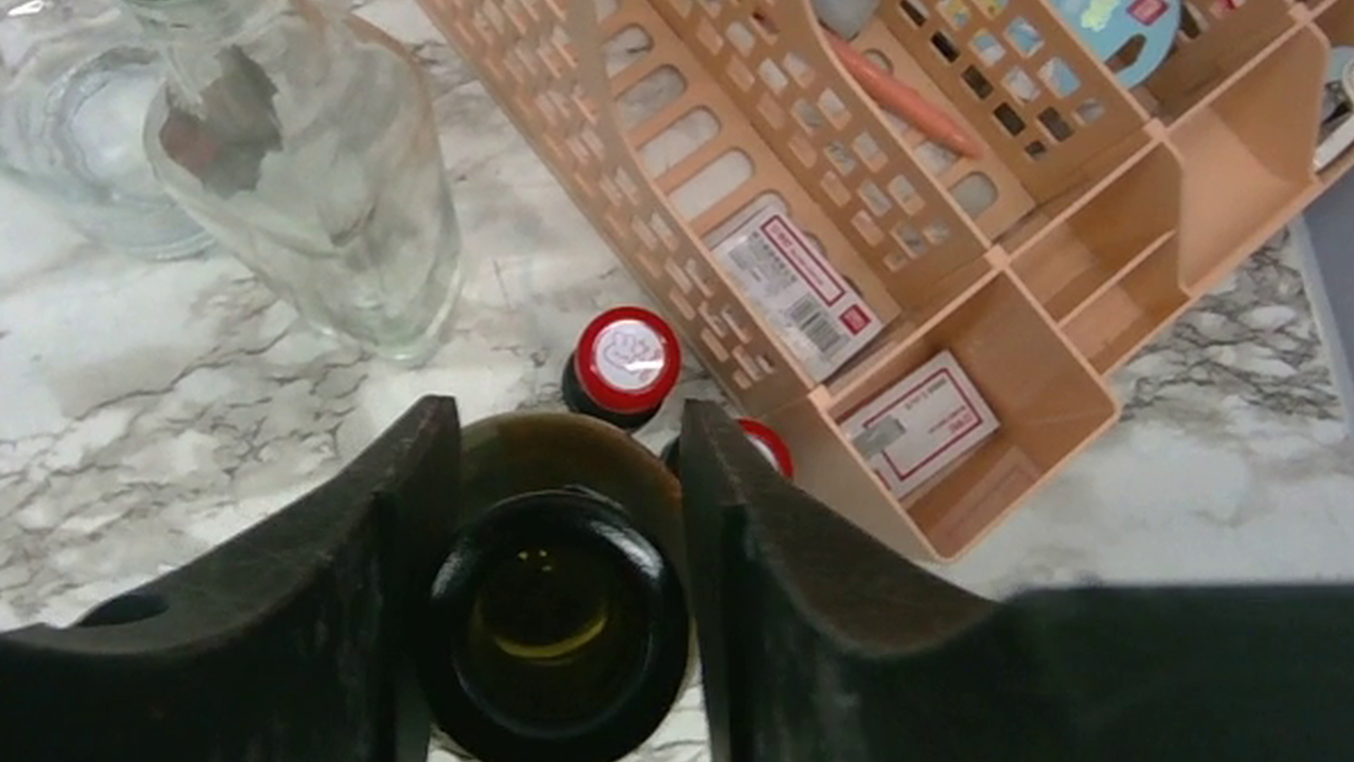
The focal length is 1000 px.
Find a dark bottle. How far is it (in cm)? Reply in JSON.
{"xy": [554, 632], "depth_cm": 10.9}
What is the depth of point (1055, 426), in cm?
35.7
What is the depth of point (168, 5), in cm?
15.4
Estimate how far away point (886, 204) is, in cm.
38.8
